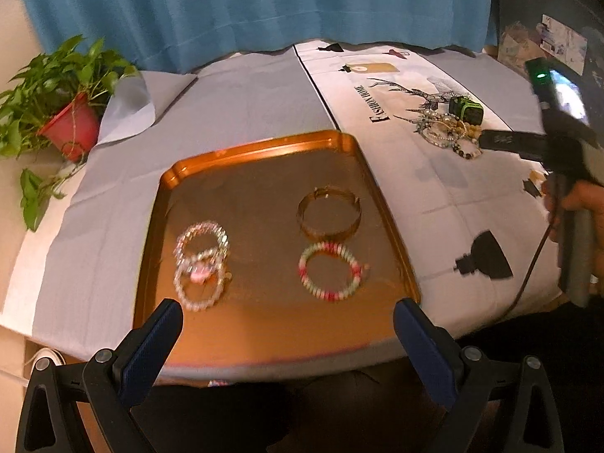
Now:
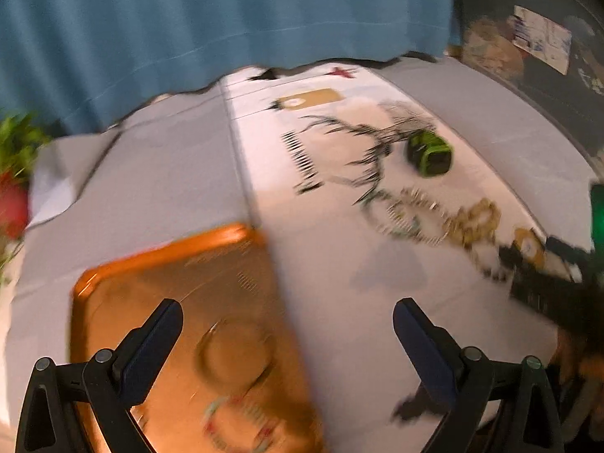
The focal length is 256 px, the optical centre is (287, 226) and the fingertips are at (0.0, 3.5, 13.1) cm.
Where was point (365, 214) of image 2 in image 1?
[421, 139]
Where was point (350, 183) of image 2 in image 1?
[409, 121]
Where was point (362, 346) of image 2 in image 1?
[427, 214]
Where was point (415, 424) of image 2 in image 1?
[471, 279]
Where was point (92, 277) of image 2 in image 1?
[184, 167]
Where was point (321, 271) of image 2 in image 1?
[393, 165]
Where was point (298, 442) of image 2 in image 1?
[384, 283]
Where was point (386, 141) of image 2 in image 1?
[433, 101]
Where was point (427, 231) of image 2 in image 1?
[466, 153]
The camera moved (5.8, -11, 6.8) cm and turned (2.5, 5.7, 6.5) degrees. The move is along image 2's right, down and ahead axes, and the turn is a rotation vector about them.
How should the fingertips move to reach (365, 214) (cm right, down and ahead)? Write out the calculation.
Match in image 1: (421, 139)
Lens distortion: too large to triangulate
Estimated depth ≈ 24.8 cm
Right of the camera ≈ 7.8 cm
Down from the camera ≈ -1.2 cm
From the fingertips = (right, down, depth) - fingertips = (7.8, -1.2, 24.8) - (0.0, 3.5, 13.1) = (7.8, -4.7, 11.7) cm
Between the fingers? no
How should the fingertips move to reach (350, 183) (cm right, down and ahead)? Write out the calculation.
Match in image 1: (409, 121)
Lens distortion: too large to triangulate
Estimated depth ≈ 27.5 cm
Right of the camera ≈ 7.0 cm
Down from the camera ≈ -4.7 cm
From the fingertips = (right, down, depth) - fingertips = (7.0, -4.7, 27.5) - (0.0, 3.5, 13.1) = (7.0, -8.2, 14.4) cm
Between the fingers? no
